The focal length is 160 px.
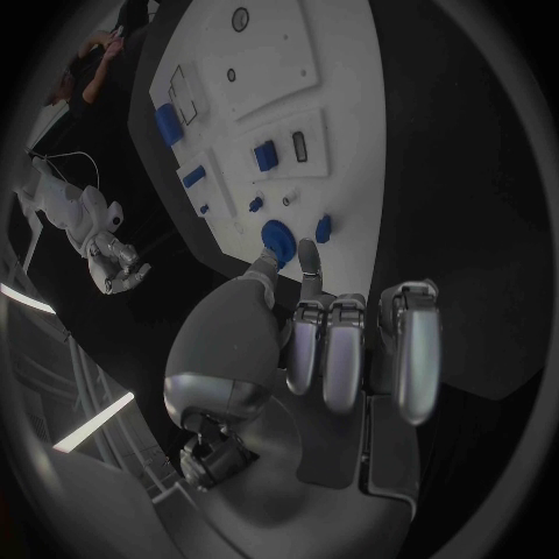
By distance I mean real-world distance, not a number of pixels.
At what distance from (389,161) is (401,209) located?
38 mm

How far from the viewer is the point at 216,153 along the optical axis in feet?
0.665

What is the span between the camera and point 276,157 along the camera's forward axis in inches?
5.87

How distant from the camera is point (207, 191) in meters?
0.255

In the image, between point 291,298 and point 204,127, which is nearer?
point 204,127

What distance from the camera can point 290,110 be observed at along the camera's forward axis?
0.378 ft

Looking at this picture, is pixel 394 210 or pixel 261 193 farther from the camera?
pixel 261 193

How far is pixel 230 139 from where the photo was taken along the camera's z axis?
0.173m

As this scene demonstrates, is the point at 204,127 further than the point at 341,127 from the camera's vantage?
Yes

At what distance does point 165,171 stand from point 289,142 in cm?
44.5

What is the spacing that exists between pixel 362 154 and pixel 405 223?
0.219ft

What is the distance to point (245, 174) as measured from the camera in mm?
190

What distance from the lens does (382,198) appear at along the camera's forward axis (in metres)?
0.120

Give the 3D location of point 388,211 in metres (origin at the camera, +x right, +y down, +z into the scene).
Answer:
(0.103, -0.054, 0.126)

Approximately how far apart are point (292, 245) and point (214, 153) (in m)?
0.171

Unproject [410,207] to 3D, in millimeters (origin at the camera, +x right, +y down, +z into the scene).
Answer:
(118, -54, 109)

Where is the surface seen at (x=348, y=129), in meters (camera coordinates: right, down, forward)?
(0.056, -0.101, 0.101)

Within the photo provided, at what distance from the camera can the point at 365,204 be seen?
135 millimetres

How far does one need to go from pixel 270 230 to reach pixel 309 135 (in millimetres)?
126

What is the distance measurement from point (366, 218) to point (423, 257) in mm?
73

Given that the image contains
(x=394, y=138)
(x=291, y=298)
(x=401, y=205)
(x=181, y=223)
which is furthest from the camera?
(x=181, y=223)

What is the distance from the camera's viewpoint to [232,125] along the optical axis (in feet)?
0.516

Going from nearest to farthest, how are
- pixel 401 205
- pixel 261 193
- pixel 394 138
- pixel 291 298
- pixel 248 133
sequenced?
pixel 394 138, pixel 401 205, pixel 248 133, pixel 261 193, pixel 291 298
